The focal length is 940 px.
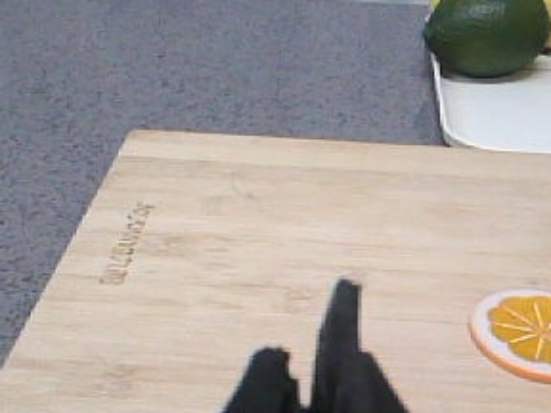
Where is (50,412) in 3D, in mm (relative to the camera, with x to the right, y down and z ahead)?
(-77, 71, 329)

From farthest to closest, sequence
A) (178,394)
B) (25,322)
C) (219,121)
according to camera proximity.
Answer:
(219,121) > (25,322) > (178,394)

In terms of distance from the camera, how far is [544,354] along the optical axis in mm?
353

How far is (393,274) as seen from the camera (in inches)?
16.02

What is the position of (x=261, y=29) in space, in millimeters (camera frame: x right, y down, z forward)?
(-11, -140, 742)

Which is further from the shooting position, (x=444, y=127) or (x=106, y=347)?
(x=444, y=127)

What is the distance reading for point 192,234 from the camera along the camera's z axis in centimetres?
43.4

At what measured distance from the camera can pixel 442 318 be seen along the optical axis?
38.0cm

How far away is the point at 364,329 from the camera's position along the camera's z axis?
372mm

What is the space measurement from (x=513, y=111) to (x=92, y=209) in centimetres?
29.3

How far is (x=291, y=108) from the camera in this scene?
0.607 meters

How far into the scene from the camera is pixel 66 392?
1.108ft

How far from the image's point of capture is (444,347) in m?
0.364

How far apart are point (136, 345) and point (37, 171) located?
192 mm

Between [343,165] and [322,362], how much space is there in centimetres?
37.4

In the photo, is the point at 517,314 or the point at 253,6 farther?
the point at 253,6

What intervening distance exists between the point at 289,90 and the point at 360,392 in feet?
1.767

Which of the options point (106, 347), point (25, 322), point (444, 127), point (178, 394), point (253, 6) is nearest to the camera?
point (178, 394)

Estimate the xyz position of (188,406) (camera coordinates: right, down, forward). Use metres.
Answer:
(-0.030, 0.070, 0.332)

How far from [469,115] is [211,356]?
12.00 inches

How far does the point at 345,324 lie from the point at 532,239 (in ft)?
1.081

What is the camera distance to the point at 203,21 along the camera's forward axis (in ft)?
2.468

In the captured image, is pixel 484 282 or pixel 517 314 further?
pixel 484 282
